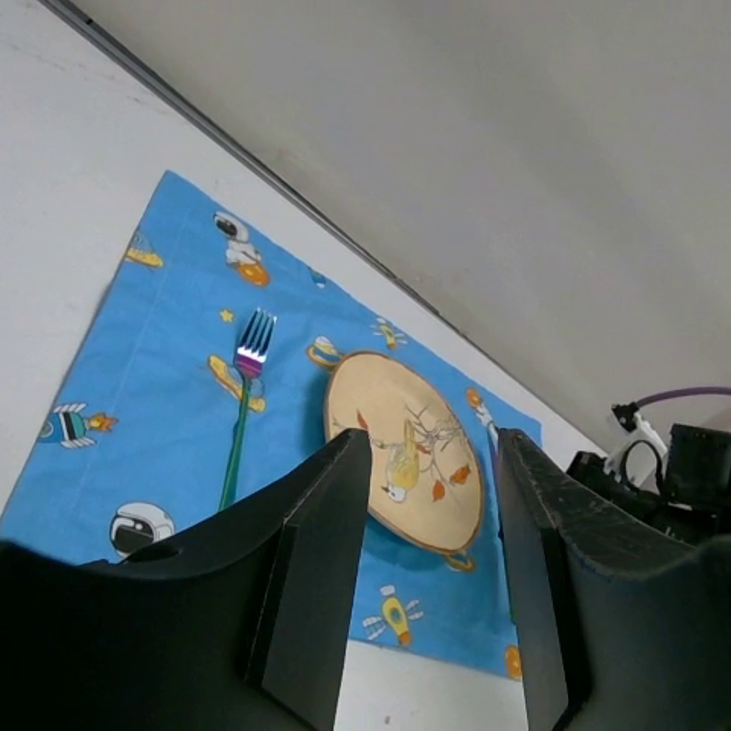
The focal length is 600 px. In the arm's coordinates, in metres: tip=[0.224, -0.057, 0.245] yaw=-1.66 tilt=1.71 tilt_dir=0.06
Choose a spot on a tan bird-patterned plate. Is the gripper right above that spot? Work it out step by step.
Tan bird-patterned plate: pixel (427, 483)
Spot straight below the gripper: (37, 708)
Offset right in the image ≈ 0.222 m
Offset up in the image ≈ 0.260 m
Image right, in the arm's axes = (cos(yaw), sin(yaw)) = (cos(-1.66), sin(-1.66)) = (-0.089, -0.996)
Image up, in the arm's axes = (-sin(yaw), cos(yaw)) = (0.996, -0.089)
Move = offset right * image right + offset up * image up = 0.222 * (-0.089, -0.996) + 0.260 * (0.996, -0.089) = (0.239, -0.244) m
New position = tip + move = (0.224, -0.057) + (0.239, -0.244) = (0.463, -0.301) m
Distance to move = sqrt(0.239^2 + (-0.244)^2) = 0.342 m
Lined up (within 0.02 m)? 0.342 >= 0.02, so no
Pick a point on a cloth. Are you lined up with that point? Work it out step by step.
Cloth: pixel (125, 465)
Spot straight below the gripper: (37, 708)
Offset right in the image ≈ -0.017 m (measured parallel to the ground, though from here the point appears right of the landing spot)
Offset up in the image ≈ 0.127 m
Image right, in the arm's axes = (cos(yaw), sin(yaw)) = (cos(-1.66), sin(-1.66)) = (-0.089, -0.996)
Image up, in the arm's axes = (-sin(yaw), cos(yaw)) = (0.996, -0.089)
Move = offset right * image right + offset up * image up = -0.017 * (-0.089, -0.996) + 0.127 * (0.996, -0.089) = (0.128, 0.006) m
New position = tip + move = (0.224, -0.057) + (0.128, 0.006) = (0.352, -0.051) m
Distance to move = sqrt(0.128^2 + 0.006^2) = 0.128 m
Lined up (within 0.02 m)? 0.128 >= 0.02, so no
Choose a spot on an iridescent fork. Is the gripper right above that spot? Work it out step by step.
Iridescent fork: pixel (255, 343)
Spot straight below the gripper: (37, 708)
Offset right in the image ≈ 0.022 m
Offset up in the image ≈ 0.281 m
Image right, in the arm's axes = (cos(yaw), sin(yaw)) = (cos(-1.66), sin(-1.66)) = (-0.089, -0.996)
Image up, in the arm's axes = (-sin(yaw), cos(yaw)) = (0.996, -0.089)
Move = offset right * image right + offset up * image up = 0.022 * (-0.089, -0.996) + 0.281 * (0.996, -0.089) = (0.278, -0.047) m
New position = tip + move = (0.224, -0.057) + (0.278, -0.047) = (0.502, -0.104) m
Distance to move = sqrt(0.278^2 + (-0.047)^2) = 0.282 m
Lined up (within 0.02 m)? 0.282 >= 0.02, so no
